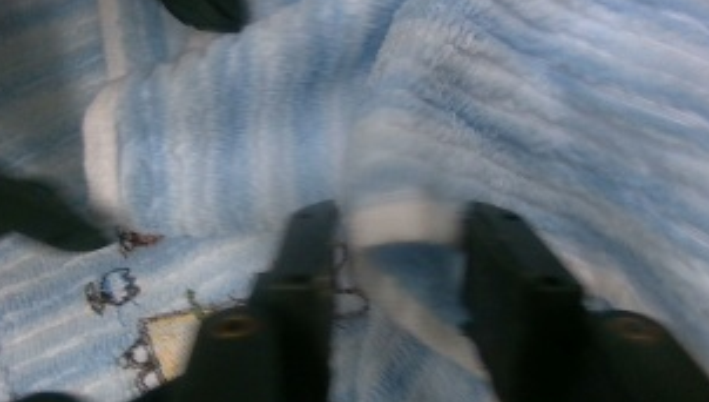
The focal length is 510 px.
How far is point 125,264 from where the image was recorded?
13.0cm

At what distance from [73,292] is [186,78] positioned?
0.222ft

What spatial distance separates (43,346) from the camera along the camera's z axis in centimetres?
12.4

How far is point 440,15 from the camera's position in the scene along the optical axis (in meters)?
0.116

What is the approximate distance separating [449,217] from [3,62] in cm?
12.8

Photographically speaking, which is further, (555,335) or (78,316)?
(78,316)

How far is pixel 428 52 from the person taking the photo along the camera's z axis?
117 mm

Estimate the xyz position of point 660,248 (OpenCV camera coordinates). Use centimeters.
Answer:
(7.5, 1.2, 12.4)

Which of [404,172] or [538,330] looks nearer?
[538,330]

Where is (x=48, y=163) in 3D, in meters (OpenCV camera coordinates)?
(-0.081, -0.010, 0.135)

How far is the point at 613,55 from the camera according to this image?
0.129 meters

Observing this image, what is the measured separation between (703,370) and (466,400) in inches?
2.43

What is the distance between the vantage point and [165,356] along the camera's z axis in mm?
126

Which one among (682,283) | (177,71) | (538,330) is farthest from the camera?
(682,283)

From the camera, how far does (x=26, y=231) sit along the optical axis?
100mm

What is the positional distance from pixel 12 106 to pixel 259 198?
80mm

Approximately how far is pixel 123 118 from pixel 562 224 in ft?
0.336

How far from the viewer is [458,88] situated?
12.4 cm

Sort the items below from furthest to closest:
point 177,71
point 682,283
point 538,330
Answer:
point 682,283
point 177,71
point 538,330

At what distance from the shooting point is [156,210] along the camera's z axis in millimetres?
103

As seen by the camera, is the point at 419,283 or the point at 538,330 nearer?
the point at 538,330

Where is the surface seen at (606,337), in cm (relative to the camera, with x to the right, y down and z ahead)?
(3.3, 1.8, 6.6)

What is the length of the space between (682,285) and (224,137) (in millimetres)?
113
